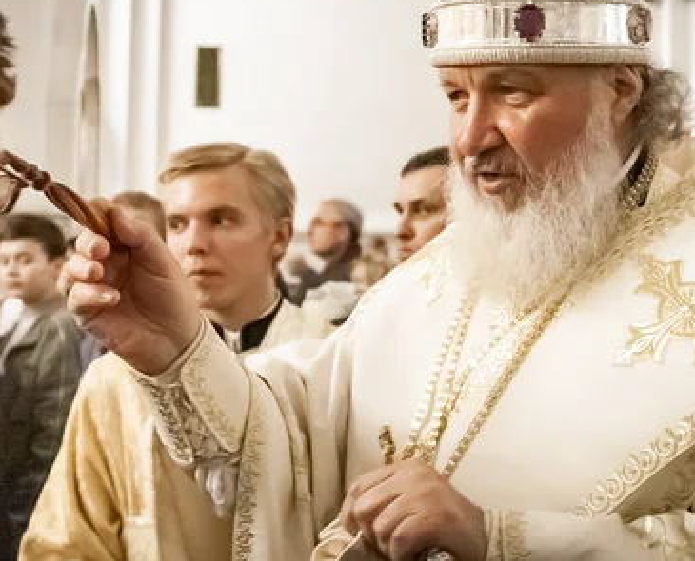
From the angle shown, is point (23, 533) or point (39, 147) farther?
point (39, 147)

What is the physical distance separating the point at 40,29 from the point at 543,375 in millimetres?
3390

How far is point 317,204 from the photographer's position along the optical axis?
817 centimetres

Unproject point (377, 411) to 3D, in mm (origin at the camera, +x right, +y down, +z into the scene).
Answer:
(52, 228, 2701)

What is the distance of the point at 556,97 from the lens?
2669 mm

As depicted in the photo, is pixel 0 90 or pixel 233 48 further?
pixel 233 48

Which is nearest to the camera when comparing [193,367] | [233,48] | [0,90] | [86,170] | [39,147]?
[0,90]

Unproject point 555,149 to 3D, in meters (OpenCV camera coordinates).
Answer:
(0.35, -0.22, 2.65)

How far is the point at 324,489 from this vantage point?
2640mm

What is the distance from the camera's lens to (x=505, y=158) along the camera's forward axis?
2670mm

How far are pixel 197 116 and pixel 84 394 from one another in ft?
15.7

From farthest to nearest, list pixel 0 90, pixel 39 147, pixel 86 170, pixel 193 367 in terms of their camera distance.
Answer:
1. pixel 86 170
2. pixel 39 147
3. pixel 193 367
4. pixel 0 90

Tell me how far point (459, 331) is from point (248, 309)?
3.70ft

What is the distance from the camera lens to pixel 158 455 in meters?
2.59

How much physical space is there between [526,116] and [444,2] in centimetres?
32

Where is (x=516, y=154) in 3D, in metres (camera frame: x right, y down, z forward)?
(0.29, -0.22, 2.67)

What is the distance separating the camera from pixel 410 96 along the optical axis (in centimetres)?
825

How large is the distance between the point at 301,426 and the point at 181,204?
117 centimetres

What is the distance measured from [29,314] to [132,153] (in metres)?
3.94

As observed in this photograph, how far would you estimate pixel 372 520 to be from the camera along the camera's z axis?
2152 mm

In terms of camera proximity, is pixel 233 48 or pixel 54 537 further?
pixel 233 48

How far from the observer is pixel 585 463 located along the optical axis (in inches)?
99.1

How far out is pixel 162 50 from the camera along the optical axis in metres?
8.04
